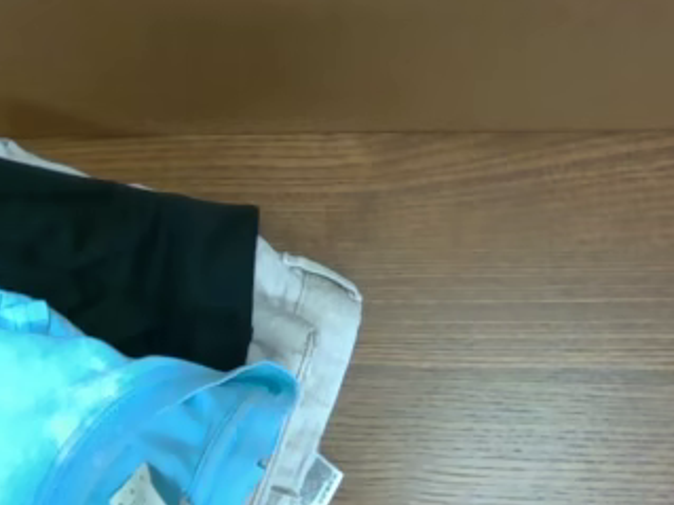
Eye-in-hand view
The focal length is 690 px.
Is point (603, 123) nearer than 100 centimetres to the camera or not? Answer yes or no.
Yes

How far does point (632, 176) lie from the point of view of this shot? A rough figure will do.
48 centimetres

Does the gap between the lens and point (317, 100) exceed 60 centimetres? Answer yes or no.
No

How far from the camera would you say point (516, 26) is? A rough figure will do.
37 centimetres

I'm wondering how far point (584, 125) is from point (615, 146). A rough figure will do.
3 centimetres

Which of point (615, 146) and point (290, 332) is at the greater distance from the camera?
Point (615, 146)

